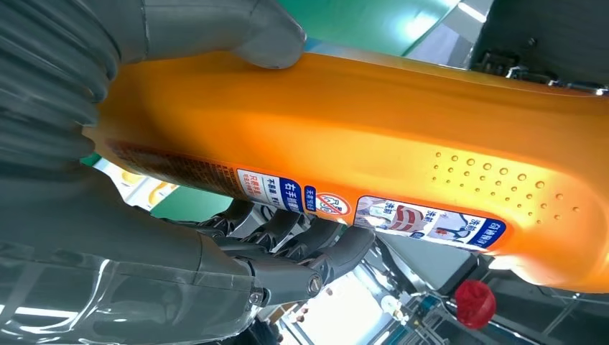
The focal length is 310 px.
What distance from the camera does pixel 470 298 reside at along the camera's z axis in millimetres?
1452

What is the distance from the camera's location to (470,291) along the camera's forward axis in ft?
4.800

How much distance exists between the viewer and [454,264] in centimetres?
128.3
